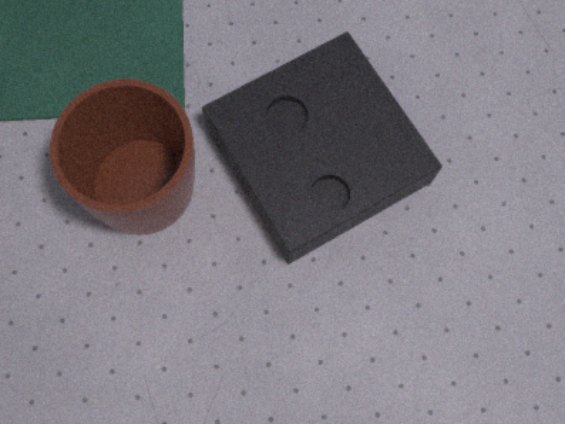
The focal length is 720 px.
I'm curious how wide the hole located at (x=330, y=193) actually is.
17 millimetres

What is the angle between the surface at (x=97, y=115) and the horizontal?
86 degrees

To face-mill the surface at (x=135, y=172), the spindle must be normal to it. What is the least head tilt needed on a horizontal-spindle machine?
90 degrees

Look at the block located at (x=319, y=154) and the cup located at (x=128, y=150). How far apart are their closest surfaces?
13 millimetres

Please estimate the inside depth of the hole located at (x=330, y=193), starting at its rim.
6 millimetres

